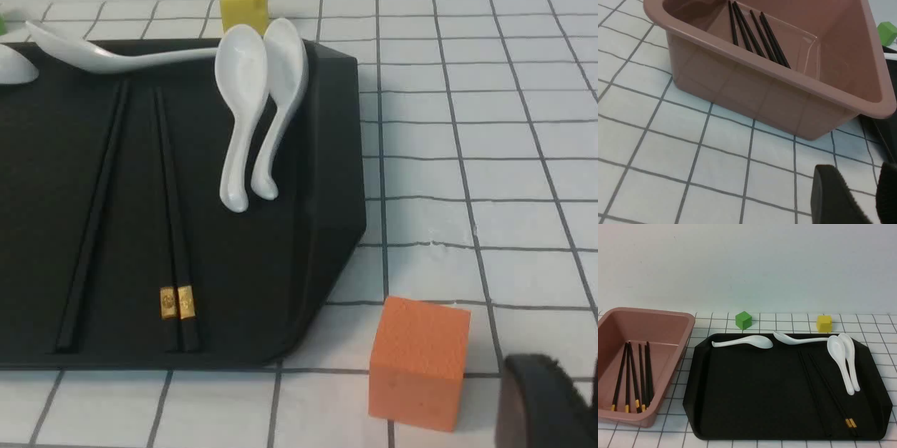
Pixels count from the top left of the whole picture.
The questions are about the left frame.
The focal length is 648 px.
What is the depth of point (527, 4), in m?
0.527
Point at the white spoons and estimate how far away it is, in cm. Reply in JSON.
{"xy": [244, 106], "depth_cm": 39.1}
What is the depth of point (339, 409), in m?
0.264
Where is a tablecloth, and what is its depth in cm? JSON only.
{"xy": [555, 156], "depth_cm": 37.5}
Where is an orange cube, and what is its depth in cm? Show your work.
Location: (419, 360)
Endpoints: (408, 424), (428, 302)
Size in pixels = sqrt((428 - 408)^2 + (424 - 302)^2) = 124 px
Actual size ≈ 4.8 cm
Depth = focal length * actual size / size in pixels = 648 * 4.8 / 124 = 25.1 cm
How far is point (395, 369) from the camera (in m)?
0.236
